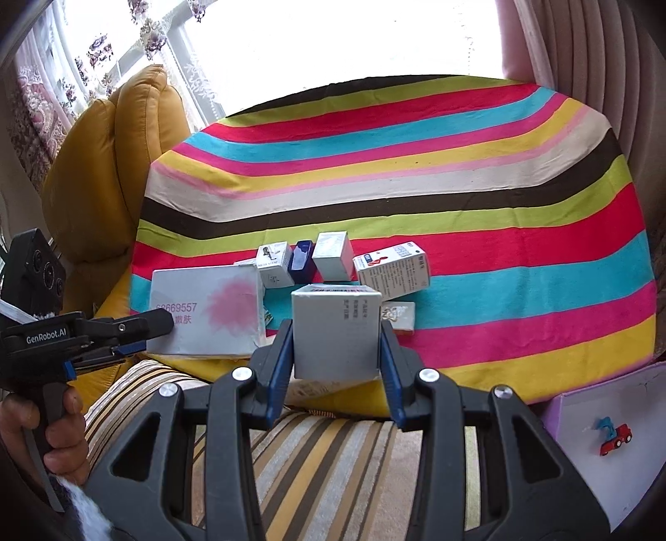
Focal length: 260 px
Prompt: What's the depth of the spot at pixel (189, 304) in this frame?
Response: ~15.6 cm.

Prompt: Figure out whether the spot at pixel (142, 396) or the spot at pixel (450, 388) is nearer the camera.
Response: The spot at pixel (450, 388).

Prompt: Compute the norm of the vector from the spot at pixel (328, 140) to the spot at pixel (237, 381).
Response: ~55.4 cm.

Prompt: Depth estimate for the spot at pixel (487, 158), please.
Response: ~37.1 cm.

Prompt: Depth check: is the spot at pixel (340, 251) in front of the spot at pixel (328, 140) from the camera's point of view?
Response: Yes.

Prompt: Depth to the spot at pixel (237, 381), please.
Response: ~7.2 cm.

